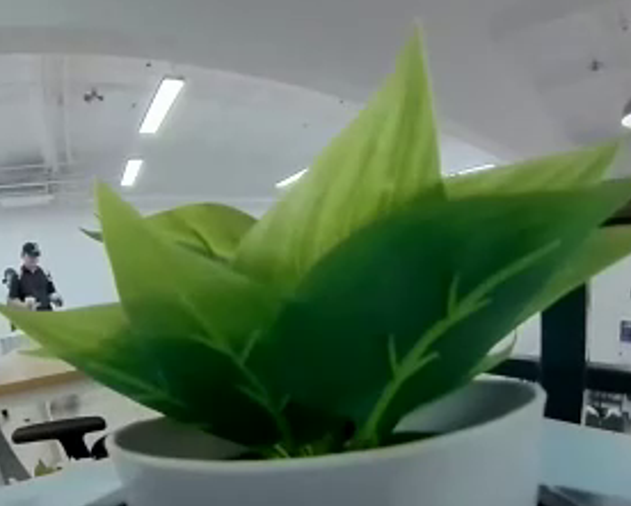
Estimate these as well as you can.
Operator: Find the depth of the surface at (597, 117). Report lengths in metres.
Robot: 4.48
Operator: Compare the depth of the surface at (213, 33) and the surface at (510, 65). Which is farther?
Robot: surface at (510, 65)
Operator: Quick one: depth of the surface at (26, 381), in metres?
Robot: 0.78
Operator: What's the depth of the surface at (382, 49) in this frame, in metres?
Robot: 2.50
